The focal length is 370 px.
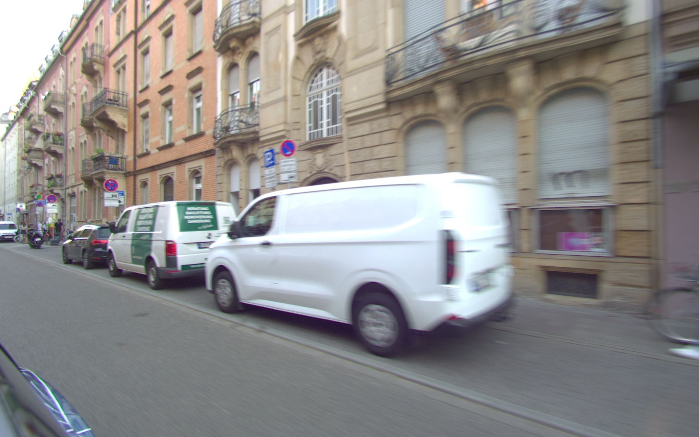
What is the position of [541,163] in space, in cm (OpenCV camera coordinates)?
(347, -96, 666)

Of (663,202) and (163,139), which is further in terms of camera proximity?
(163,139)

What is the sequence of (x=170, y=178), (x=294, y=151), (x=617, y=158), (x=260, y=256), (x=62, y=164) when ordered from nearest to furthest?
1. (x=260, y=256)
2. (x=617, y=158)
3. (x=294, y=151)
4. (x=170, y=178)
5. (x=62, y=164)

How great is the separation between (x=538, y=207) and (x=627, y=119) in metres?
1.82

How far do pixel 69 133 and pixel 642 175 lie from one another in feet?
121

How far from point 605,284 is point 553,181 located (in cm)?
185

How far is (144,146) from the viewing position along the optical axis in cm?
1942

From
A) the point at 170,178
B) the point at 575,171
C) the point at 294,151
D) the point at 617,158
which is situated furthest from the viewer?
the point at 170,178

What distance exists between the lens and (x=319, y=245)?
442cm

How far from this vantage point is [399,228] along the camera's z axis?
391cm

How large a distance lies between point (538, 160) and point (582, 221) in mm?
1287

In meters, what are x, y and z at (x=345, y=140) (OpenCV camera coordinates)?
(-0.10, -1.96, 9.46)

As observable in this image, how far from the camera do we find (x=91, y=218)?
969 inches

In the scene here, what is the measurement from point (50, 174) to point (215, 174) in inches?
1257

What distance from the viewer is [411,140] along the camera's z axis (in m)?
8.50

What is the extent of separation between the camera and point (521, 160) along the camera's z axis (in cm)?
681

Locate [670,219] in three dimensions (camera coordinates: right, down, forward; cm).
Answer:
(454, 1, 525)

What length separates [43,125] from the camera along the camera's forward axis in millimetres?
37886

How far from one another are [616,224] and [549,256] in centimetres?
107

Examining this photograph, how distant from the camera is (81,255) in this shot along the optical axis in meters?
12.0

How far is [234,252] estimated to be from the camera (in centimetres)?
563

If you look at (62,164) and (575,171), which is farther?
(62,164)

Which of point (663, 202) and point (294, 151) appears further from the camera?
point (294, 151)
